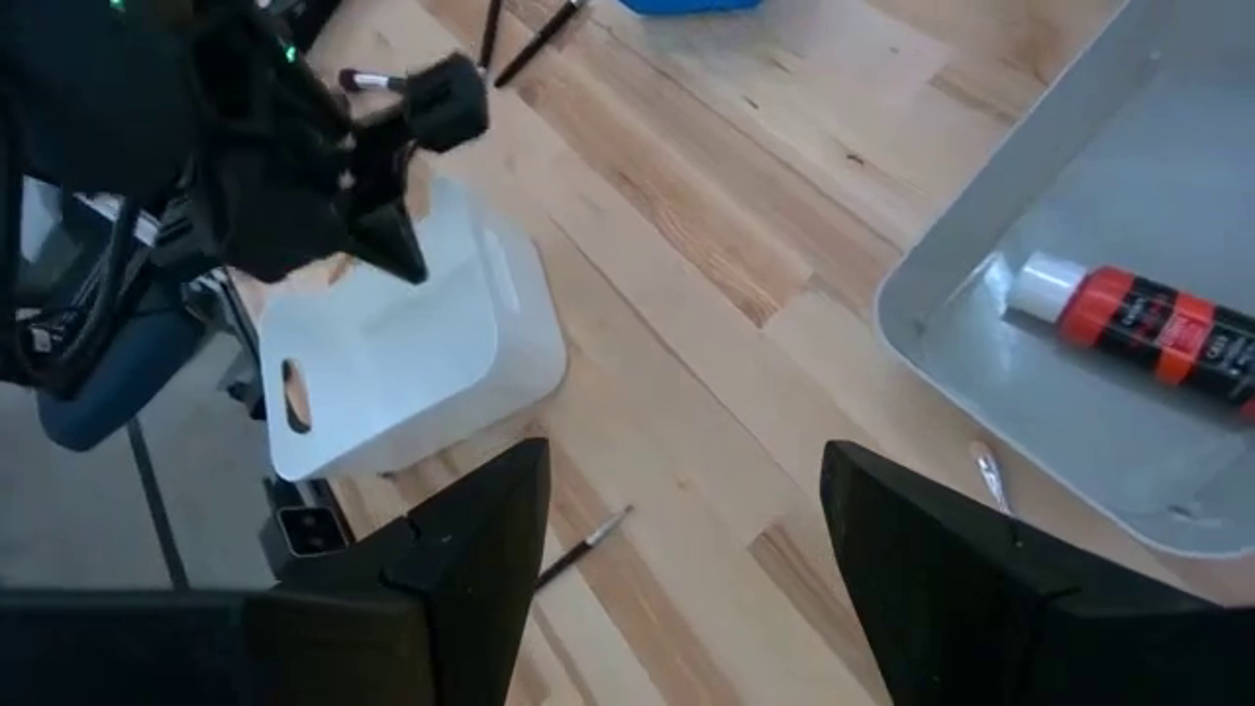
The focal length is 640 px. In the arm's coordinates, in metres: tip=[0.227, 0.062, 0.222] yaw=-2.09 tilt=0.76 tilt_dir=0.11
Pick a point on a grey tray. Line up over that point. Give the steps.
Grey tray: at (1112, 185)
Where the gripper would land: (888, 493)
Gap right in the picture ≈ 0.108 m
Gap up in the picture ≈ 0.137 m
Picture right, in the arm's axes = (cos(yaw), sin(yaw)) = (cos(-2.09), sin(-2.09)) = (-0.496, -0.868)
Picture up, in the arm's axes = (-sin(yaw), cos(yaw)) = (0.868, -0.496)
Move = gap right × picture right + gap up × picture up = 0.108 × (-0.496, -0.868) + 0.137 × (0.868, -0.496) = (0.065, -0.162) m
Target = tip + move = (0.227, 0.062) + (0.065, -0.162) = (0.292, -0.100) m
Length of the move = √(0.065² + (-0.162)²) = 0.175 m
Lined up already (within 0.02 m)? 0.175 ≥ 0.02, so no
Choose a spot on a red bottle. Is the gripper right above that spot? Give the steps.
Red bottle: at (1122, 314)
Where the gripper would land: (888, 493)
Gap right in the picture ≈ 0.098 m
Gap up in the picture ≈ 0.069 m
Picture right, in the arm's axes = (cos(yaw), sin(yaw)) = (cos(-2.09), sin(-2.09)) = (-0.496, -0.868)
Picture up, in the arm's axes = (-sin(yaw), cos(yaw)) = (0.868, -0.496)
Move = gap right × picture right + gap up × picture up = 0.098 × (-0.496, -0.868) + 0.069 × (0.868, -0.496) = (0.011, -0.119) m
Target = tip + move = (0.227, 0.062) + (0.011, -0.119) = (0.238, -0.057) m
Length of the move = √(0.011² + (-0.119)²) = 0.120 m
Lined up (within 0.02 m)? 0.120 ≥ 0.02, so no
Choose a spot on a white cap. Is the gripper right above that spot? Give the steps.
White cap: at (1048, 281)
Where the gripper would land: (888, 493)
Gap right in the picture ≈ 0.075 m
Gap up in the picture ≈ 0.088 m
Picture right, in the arm's axes = (cos(yaw), sin(yaw)) = (cos(-2.09), sin(-2.09)) = (-0.496, -0.868)
Picture up, in the arm's axes = (-sin(yaw), cos(yaw)) = (0.868, -0.496)
Move = gap right × picture right + gap up × picture up = 0.075 × (-0.496, -0.868) + 0.088 × (0.868, -0.496) = (0.039, -0.109) m
Target = tip + move = (0.227, 0.062) + (0.039, -0.109) = (0.266, -0.047) m
Length of the move = √(0.039² + (-0.109)²) = 0.116 m
Lined up (within 0.02 m)? 0.116 ≥ 0.02, so no
